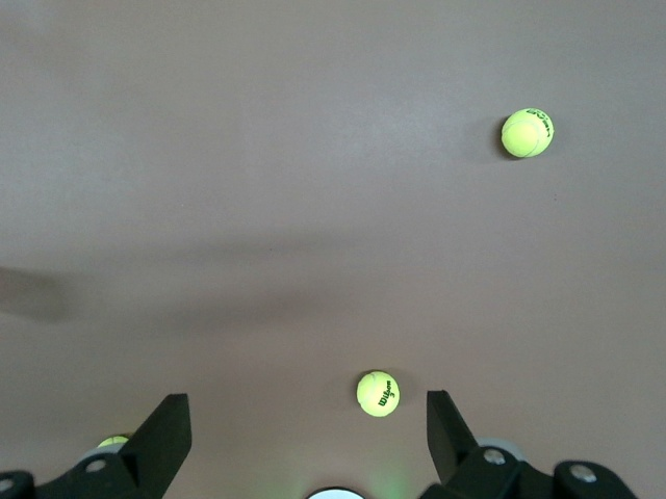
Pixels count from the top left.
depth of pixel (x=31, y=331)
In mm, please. 664 millimetres.
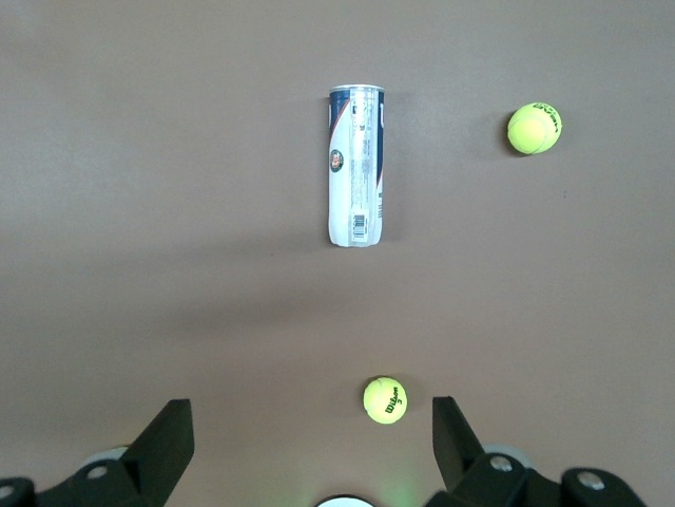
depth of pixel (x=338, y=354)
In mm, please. 654 millimetres.
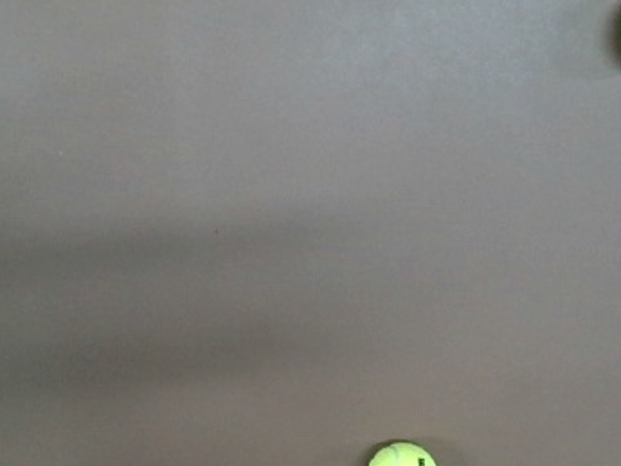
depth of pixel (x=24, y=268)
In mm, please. 645 millimetres.
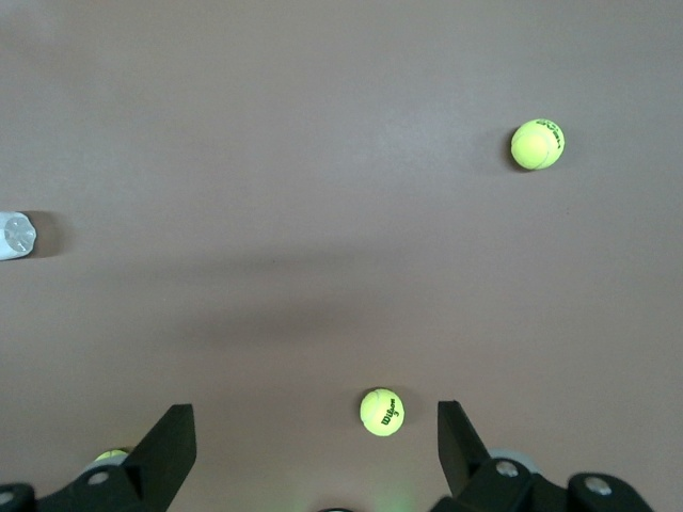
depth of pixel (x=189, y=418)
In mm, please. 155 millimetres.
